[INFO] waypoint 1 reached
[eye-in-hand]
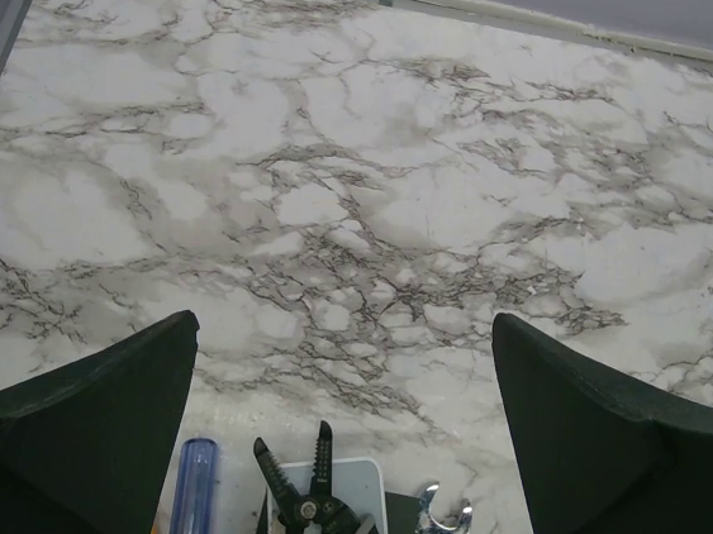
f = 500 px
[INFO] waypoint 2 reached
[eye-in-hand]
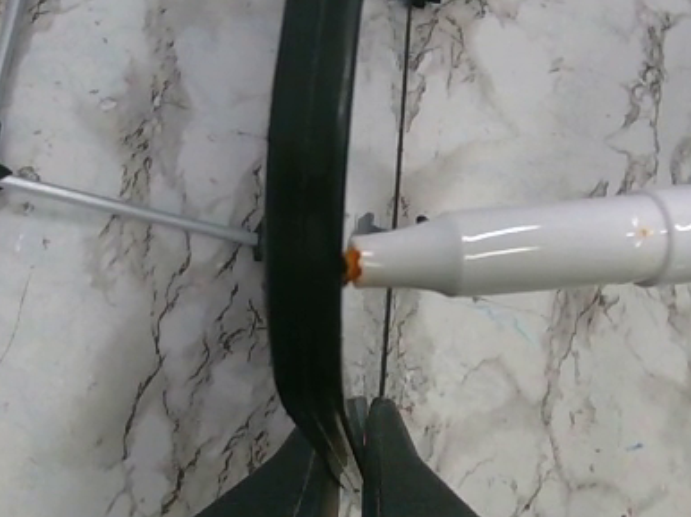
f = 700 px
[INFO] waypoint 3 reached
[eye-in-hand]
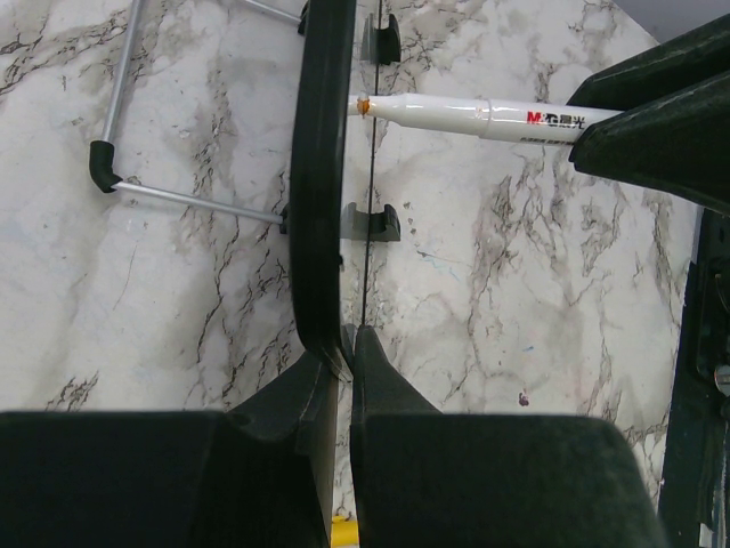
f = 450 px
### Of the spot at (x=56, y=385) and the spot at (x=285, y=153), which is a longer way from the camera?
spot at (x=285, y=153)

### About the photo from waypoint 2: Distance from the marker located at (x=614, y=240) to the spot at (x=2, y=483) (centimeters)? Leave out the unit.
21.1

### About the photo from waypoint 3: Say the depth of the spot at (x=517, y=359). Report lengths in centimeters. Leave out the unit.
31.0

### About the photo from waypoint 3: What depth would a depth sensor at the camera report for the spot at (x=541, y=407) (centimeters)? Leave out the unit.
30.8

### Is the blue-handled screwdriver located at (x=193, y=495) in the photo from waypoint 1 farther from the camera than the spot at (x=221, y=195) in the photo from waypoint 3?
yes

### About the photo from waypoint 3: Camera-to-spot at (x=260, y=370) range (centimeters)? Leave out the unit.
24.1

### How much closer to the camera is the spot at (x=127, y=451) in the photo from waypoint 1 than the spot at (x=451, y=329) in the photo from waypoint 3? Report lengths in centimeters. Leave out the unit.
18.9

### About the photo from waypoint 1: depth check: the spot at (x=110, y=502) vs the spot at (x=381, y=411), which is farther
spot at (x=381, y=411)

